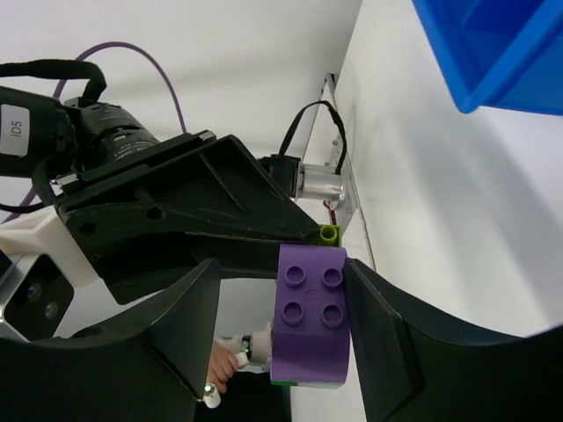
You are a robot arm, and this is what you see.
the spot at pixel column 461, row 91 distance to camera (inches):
7.9
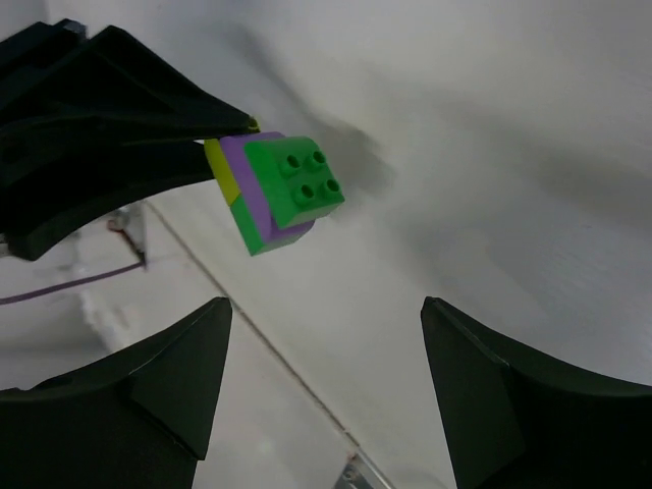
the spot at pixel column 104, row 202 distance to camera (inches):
8.1
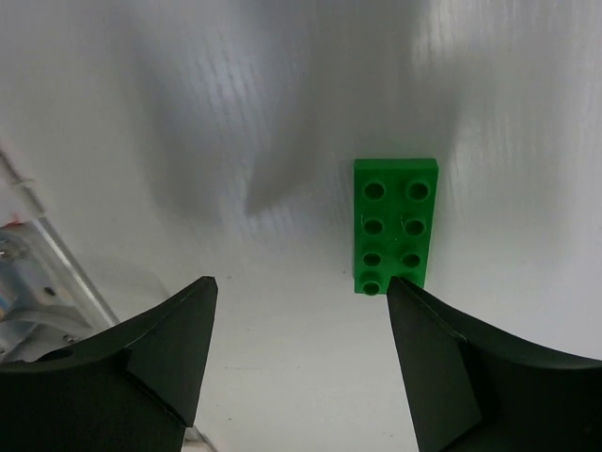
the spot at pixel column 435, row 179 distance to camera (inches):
5.4
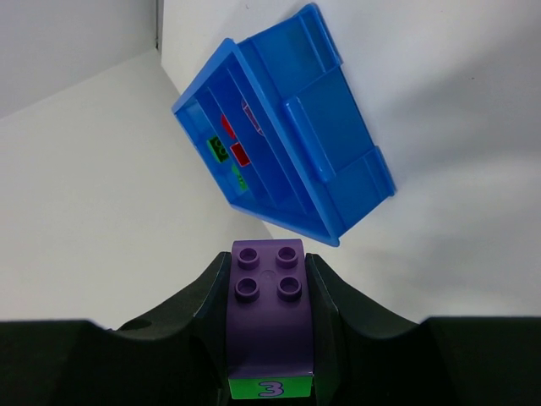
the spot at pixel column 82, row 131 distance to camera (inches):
30.8
